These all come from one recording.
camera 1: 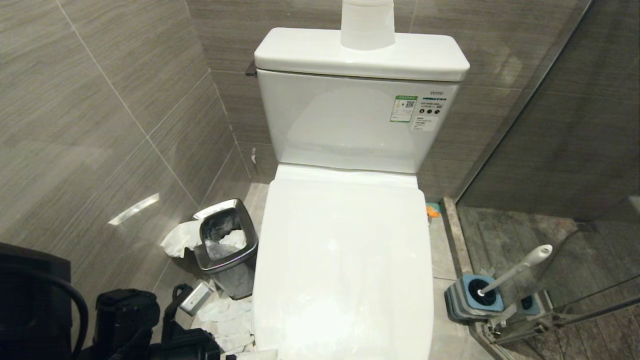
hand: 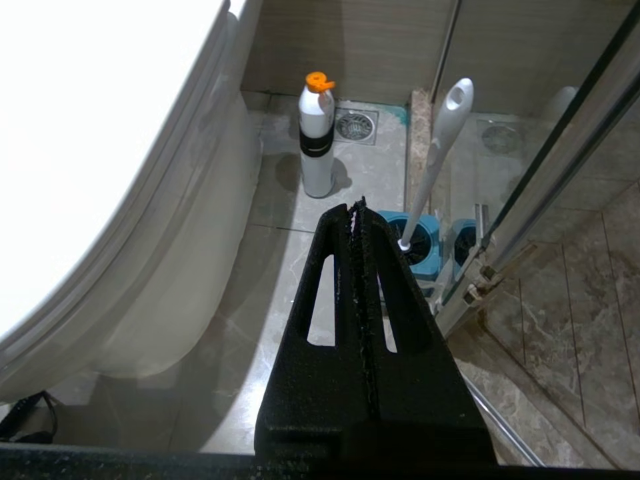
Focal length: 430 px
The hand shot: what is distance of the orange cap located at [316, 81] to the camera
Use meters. 0.624 meters
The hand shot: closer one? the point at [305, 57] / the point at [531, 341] the point at [531, 341]
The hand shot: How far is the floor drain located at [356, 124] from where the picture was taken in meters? 0.930 meters
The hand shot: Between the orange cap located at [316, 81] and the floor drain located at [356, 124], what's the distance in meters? 0.317 meters
